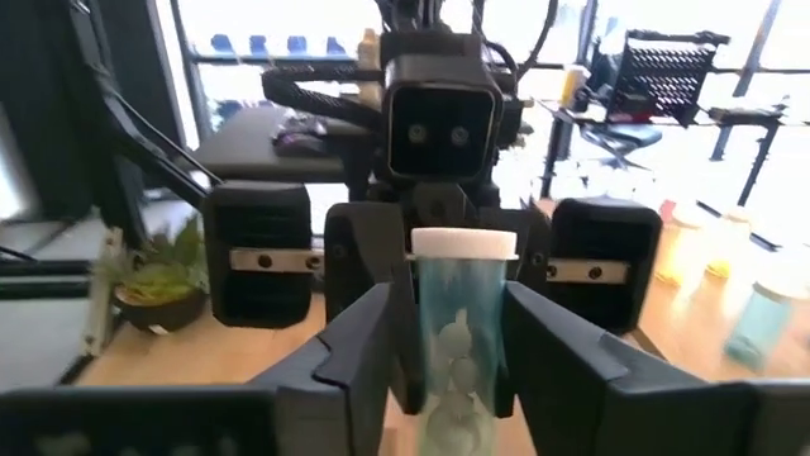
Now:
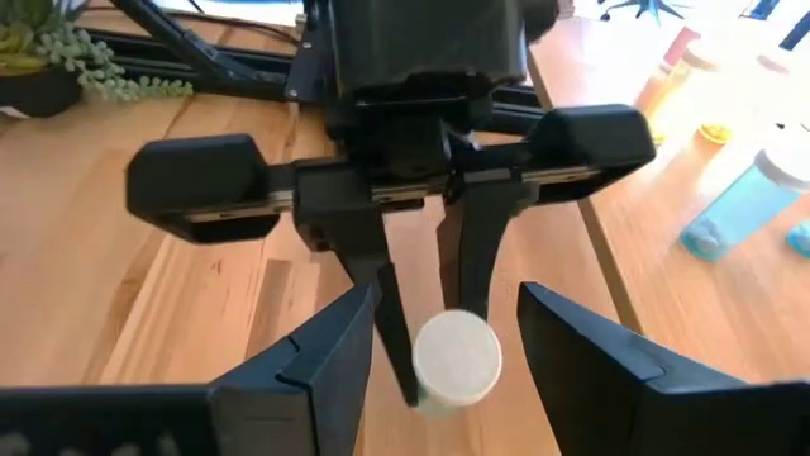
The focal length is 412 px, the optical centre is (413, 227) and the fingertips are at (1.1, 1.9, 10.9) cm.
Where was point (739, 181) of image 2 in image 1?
[751, 304]
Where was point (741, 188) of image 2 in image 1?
[754, 308]
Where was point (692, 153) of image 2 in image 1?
[708, 287]
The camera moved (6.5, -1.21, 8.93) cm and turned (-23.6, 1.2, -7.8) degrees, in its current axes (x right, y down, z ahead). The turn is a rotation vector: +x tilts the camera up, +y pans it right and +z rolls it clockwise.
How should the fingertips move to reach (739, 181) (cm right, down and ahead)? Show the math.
In image 1: (751, 304)
Lens distortion: small
With the camera's turn undone = (751, 304) rotated by (23.6, -1.2, 7.8) degrees = (731, 177)
Parallax in x = 731 − 739 = -8 px, too small to triangulate
Estimated depth ≈ 19.6 cm
Right of the camera ≈ 15.7 cm
Down from the camera ≈ -2.2 cm
Offset = (right, down, depth) − fingertips = (15.7, -2.2, 19.6) − (1.1, 1.9, 10.9) = (14.6, -4.1, 8.7) cm
Would the fingertips close on that exact spot? no
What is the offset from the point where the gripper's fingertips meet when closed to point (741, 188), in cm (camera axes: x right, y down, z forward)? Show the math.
In image 1: (754, 308)
Lens distortion: small, but the point shifts too little to triangulate reliably
Estimated depth ≈ 19.5 cm
Right of the camera ≈ 15.7 cm
Down from the camera ≈ -1.9 cm
Offset = (right, down, depth) − fingertips = (15.7, -1.9, 19.5) − (1.1, 1.9, 10.9) = (14.6, -3.8, 8.6) cm
Would the fingertips close on that exact spot? no
